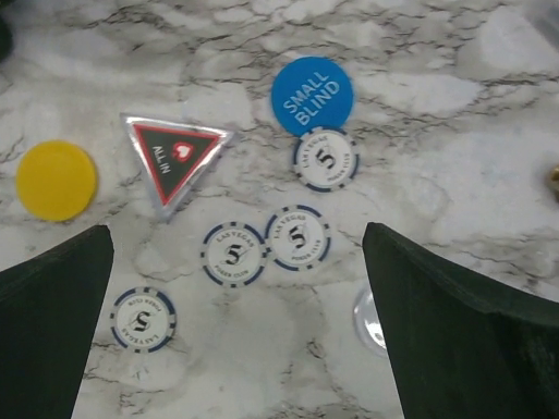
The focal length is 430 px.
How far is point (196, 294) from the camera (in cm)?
26.3
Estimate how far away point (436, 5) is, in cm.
26.4
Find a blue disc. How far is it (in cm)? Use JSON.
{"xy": [311, 89], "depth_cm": 25.9}
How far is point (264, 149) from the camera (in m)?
0.264
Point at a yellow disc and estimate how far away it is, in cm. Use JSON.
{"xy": [57, 173], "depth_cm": 26.2}
